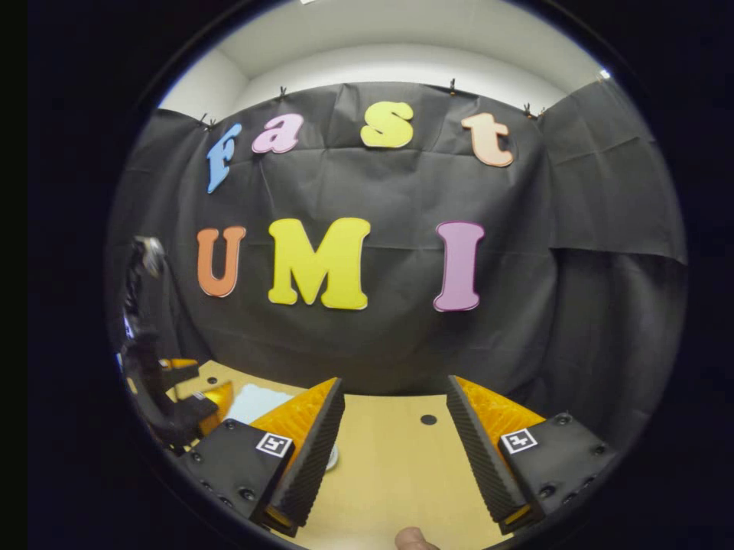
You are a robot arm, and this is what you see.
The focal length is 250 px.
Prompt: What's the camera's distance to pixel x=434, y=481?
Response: about 16 inches

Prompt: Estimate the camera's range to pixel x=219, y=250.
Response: about 36 inches

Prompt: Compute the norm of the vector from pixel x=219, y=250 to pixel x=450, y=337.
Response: about 38 inches

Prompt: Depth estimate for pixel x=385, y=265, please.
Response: about 31 inches

